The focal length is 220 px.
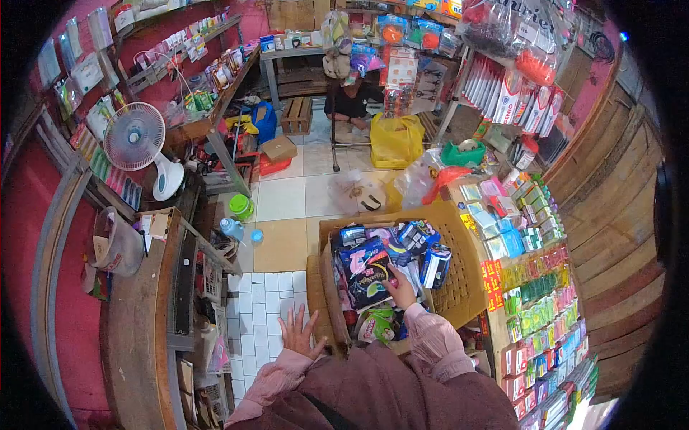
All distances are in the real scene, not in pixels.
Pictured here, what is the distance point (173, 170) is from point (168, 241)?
0.56 m

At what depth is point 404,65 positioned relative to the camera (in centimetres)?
114.5

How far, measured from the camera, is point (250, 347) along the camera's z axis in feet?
3.74

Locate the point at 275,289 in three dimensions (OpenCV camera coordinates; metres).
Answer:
(-0.398, 0.496, 1.353)

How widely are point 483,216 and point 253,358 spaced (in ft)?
4.81

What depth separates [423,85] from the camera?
1.27 meters

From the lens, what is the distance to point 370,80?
235.5cm

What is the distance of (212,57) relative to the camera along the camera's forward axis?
136.6cm

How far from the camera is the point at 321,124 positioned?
2013mm

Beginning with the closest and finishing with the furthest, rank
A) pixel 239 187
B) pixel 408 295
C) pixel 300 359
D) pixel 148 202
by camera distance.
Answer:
pixel 300 359, pixel 408 295, pixel 148 202, pixel 239 187

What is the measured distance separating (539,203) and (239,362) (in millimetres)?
1854

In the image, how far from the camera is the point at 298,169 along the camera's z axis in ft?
5.94

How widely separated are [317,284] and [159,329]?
0.71 meters

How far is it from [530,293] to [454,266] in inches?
13.37

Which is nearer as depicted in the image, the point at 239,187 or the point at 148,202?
the point at 148,202

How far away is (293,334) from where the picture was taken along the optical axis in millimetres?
457

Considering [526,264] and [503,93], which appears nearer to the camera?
[503,93]

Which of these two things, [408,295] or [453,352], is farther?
[408,295]

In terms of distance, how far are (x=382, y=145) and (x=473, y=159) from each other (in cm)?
93.8

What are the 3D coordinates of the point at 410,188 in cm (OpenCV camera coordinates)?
(33.2, -11.8, 93.1)

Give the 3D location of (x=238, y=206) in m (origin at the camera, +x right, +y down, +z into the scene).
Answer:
(-0.691, -0.055, 1.458)

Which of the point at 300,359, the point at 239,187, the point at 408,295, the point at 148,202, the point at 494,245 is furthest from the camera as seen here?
the point at 239,187

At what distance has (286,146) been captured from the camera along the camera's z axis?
183.0cm
